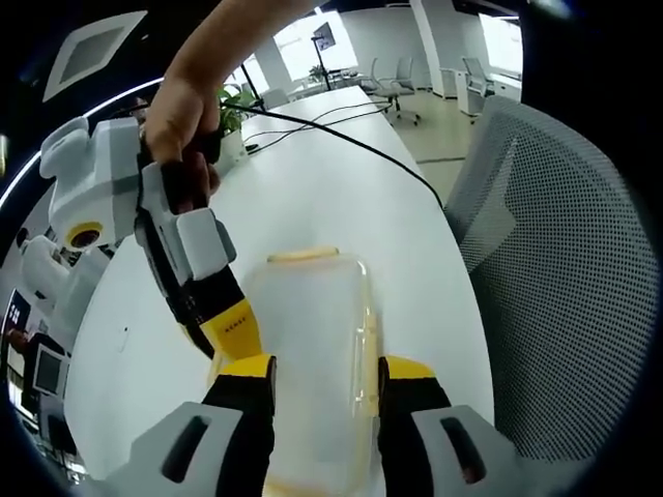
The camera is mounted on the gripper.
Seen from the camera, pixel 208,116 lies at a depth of 12.2 cm.
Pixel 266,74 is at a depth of 392.2 cm.
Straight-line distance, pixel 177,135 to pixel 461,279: 26.8 cm.
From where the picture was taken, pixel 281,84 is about 415.3 cm away.
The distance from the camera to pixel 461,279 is 19.7 cm.
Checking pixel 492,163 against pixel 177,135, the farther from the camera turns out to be pixel 492,163.
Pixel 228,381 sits 7.2 cm from the camera.
